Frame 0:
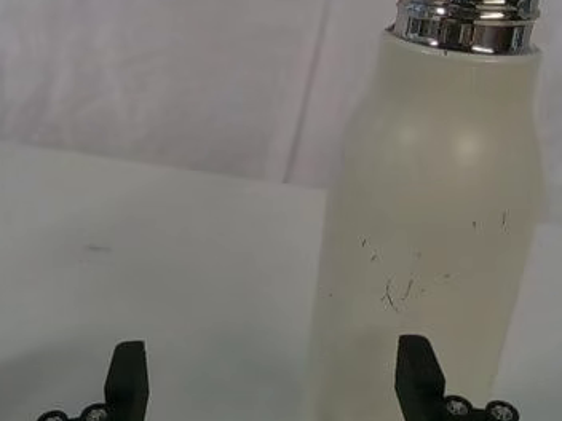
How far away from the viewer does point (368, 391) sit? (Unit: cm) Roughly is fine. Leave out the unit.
23
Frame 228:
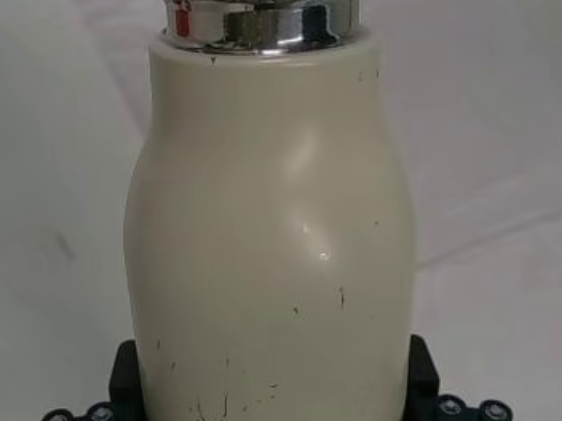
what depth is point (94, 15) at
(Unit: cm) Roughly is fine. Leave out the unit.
58
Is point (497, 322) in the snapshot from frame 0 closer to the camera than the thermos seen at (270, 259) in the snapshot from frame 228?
Nope.
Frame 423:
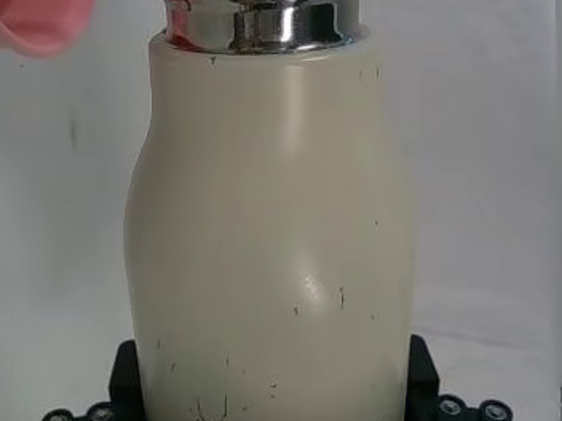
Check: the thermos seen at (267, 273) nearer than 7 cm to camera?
Nope.
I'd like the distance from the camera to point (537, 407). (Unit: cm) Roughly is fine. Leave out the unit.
51
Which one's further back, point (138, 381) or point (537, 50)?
point (537, 50)
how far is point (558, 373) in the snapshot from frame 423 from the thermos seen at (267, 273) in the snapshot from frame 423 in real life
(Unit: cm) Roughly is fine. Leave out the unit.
46
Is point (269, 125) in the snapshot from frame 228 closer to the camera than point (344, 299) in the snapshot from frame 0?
Yep.
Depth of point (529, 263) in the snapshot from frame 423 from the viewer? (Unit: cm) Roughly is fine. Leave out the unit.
51
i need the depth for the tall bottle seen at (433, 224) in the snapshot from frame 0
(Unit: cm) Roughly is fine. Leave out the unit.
20
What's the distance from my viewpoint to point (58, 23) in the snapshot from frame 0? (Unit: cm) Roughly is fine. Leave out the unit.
61
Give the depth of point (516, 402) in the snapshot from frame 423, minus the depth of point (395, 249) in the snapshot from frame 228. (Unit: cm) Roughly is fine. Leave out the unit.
38
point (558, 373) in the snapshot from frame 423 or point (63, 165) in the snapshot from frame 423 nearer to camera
point (63, 165) in the snapshot from frame 423
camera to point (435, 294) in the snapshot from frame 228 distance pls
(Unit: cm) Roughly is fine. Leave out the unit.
52
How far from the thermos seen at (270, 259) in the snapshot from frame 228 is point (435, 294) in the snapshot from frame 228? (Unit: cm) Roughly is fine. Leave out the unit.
42
